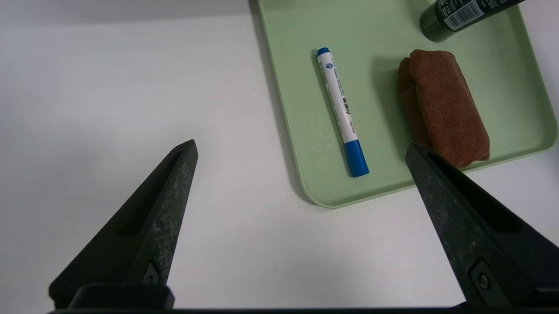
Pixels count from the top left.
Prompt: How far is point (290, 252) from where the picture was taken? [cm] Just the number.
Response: 27.7

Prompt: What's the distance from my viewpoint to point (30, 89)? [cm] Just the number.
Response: 24.3

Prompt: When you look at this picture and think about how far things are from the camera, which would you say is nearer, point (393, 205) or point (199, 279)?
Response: point (199, 279)

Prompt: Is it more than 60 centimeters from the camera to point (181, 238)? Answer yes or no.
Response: No.

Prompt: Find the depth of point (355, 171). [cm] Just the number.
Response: 29.5

